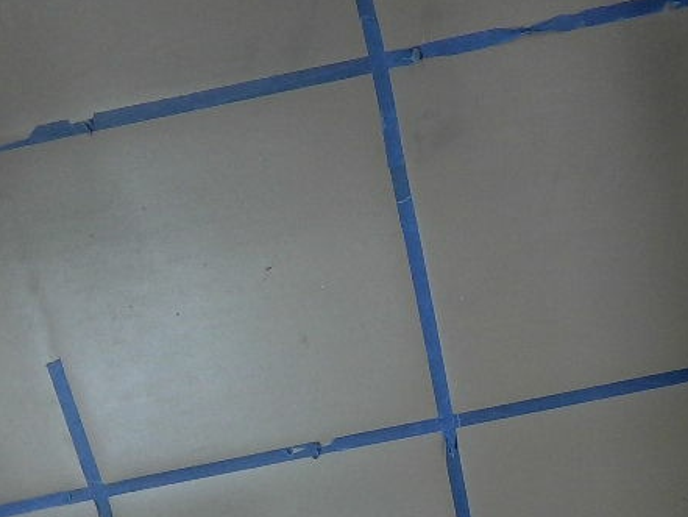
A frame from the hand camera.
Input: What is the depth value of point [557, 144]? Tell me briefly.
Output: Somewhere near 44.7 centimeters.
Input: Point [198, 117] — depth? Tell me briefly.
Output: 45.1 centimeters from the camera.
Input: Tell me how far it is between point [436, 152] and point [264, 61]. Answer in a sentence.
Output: The distance is about 11.6 centimeters.
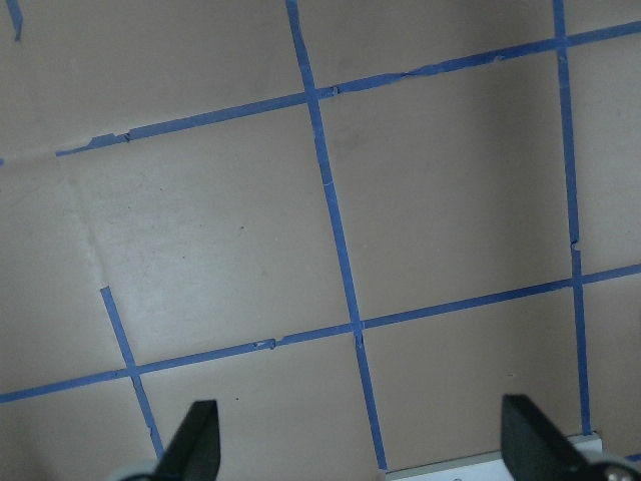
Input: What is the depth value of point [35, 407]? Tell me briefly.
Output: Somewhere near 51.6 centimeters.
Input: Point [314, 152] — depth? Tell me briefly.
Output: 45.0 centimeters from the camera.
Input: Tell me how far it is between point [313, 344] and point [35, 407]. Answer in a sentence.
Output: The distance is about 31.9 centimeters.
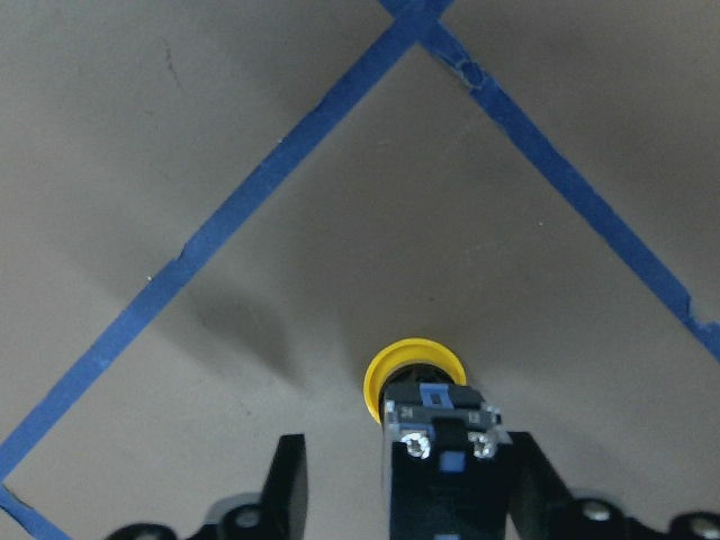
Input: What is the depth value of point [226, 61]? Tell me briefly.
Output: Somewhere near 18.7 centimeters.
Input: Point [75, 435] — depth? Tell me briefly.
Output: 21.6 centimeters from the camera.
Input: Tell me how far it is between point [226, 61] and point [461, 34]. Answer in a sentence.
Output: The distance is about 8.4 centimeters.
